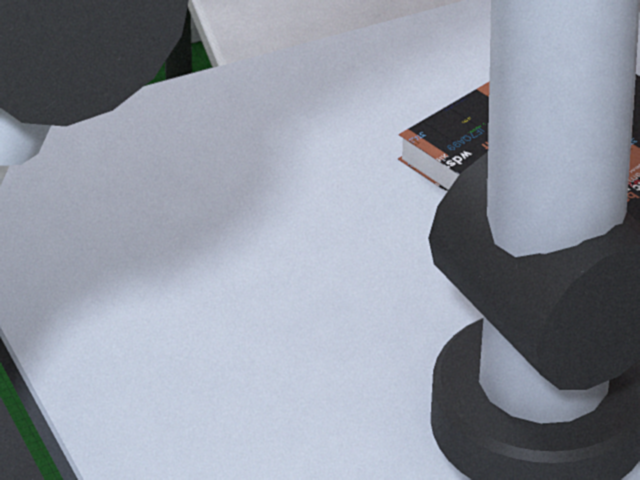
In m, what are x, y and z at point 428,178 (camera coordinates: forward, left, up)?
(1.470, -0.063, 0.036)

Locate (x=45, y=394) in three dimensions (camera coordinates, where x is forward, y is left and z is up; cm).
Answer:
(133.3, 14.4, -8.1)

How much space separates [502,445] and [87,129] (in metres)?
0.373

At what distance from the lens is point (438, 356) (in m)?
1.312

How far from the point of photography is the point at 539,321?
1.193 metres

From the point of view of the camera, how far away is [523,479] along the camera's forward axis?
1265mm

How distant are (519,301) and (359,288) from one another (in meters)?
0.209

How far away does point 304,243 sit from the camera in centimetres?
142.7

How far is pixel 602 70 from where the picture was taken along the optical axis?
3.701ft

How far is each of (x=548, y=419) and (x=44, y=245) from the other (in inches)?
12.66

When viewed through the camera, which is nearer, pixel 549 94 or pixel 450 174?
pixel 549 94

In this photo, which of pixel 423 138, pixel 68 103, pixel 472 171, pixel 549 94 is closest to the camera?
pixel 68 103

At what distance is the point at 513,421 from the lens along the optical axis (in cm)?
127.2

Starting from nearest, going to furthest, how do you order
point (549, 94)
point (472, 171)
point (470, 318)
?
point (549, 94)
point (472, 171)
point (470, 318)

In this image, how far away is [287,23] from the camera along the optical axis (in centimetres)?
226.7

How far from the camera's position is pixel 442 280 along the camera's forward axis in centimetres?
140.4

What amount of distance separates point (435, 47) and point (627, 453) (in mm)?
380

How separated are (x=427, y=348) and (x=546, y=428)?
11.5 centimetres

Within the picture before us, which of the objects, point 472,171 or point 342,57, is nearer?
point 472,171

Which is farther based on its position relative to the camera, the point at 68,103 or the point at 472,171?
the point at 472,171

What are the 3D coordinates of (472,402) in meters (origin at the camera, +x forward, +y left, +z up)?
(1.282, -0.077, -0.082)

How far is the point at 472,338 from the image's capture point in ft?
4.323

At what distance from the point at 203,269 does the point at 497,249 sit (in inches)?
9.64
